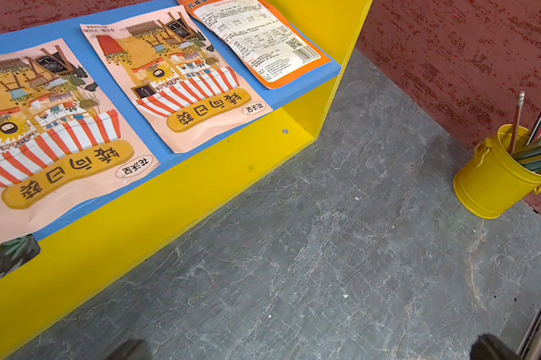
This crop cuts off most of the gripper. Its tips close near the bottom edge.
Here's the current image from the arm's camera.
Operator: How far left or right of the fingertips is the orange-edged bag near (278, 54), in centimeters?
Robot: From here, 3.7 centimetres to the left.
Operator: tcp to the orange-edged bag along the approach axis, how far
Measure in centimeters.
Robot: Close to 34.8 centimetres.
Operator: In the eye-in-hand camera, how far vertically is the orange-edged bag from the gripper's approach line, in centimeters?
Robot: That's 1.8 centimetres up, gripper frame.
